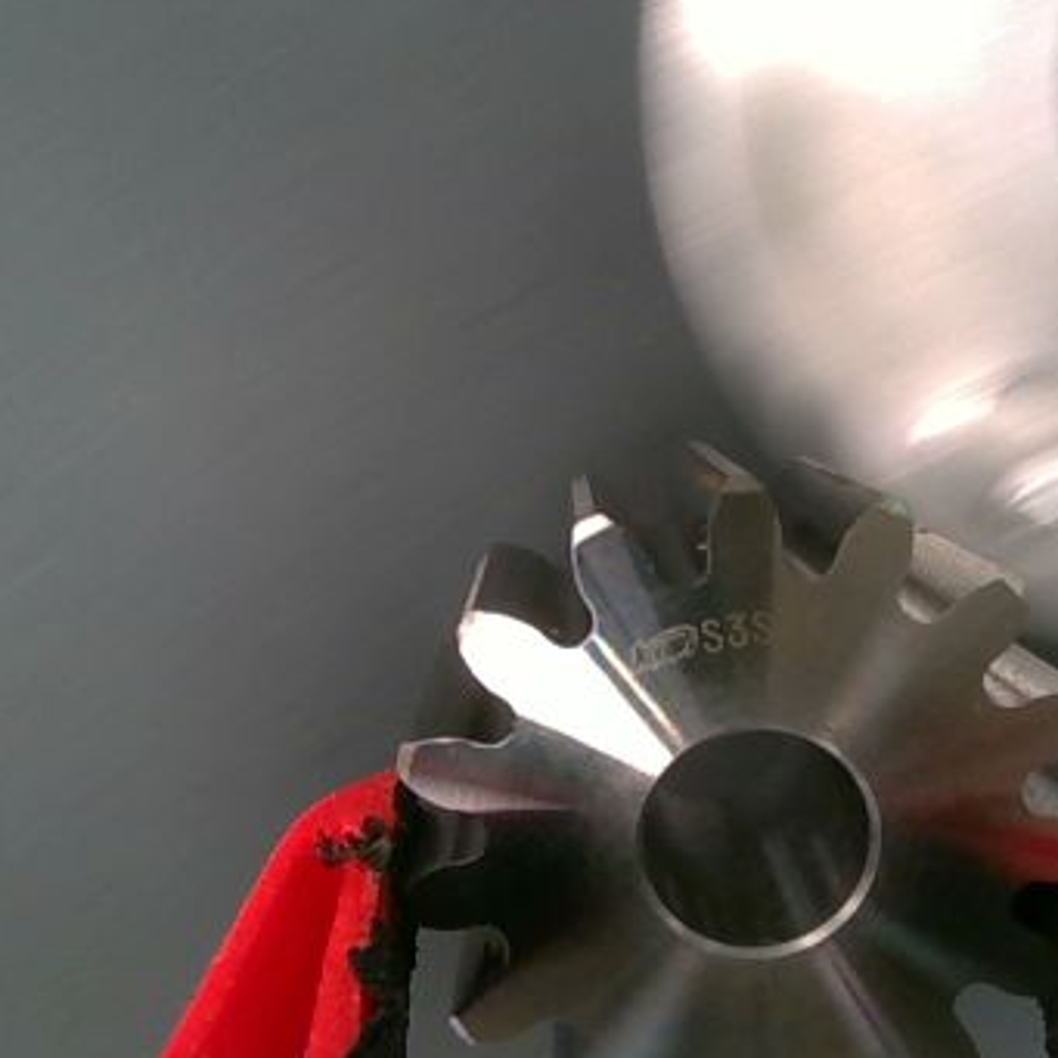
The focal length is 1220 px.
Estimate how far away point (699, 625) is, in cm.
8.1
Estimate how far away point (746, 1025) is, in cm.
8.4
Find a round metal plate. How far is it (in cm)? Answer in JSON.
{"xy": [950, 290], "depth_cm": 13.3}
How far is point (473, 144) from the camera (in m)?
0.133
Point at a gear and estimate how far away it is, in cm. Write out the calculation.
Position in the image: (739, 802)
Endpoints: (445, 689), (1049, 949)
Size in pixels = √((1049 - 445)² + (949 - 689)²) = 658 px
True size ≈ 4.6 cm
Distance from the camera = focal length × true size / size in pixels = 1220 × 4.6 / 658 = 8.5 cm
